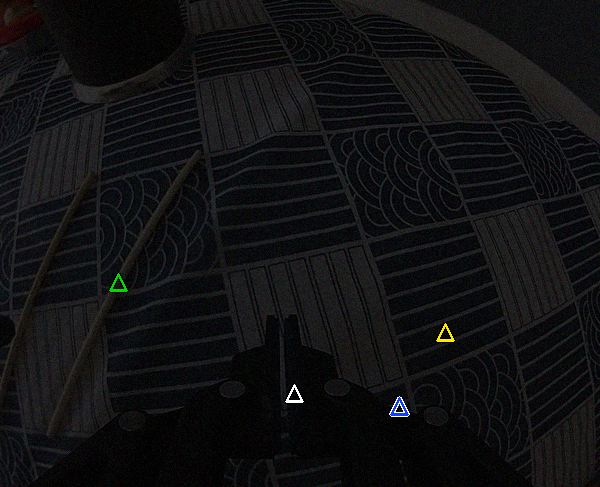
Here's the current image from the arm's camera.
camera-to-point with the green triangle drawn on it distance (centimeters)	14.9
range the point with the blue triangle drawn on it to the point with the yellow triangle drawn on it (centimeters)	4.5
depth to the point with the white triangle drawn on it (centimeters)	8.1
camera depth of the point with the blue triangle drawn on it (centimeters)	13.7
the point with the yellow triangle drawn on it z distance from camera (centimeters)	15.2
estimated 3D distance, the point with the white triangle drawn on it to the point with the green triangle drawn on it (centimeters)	11.8
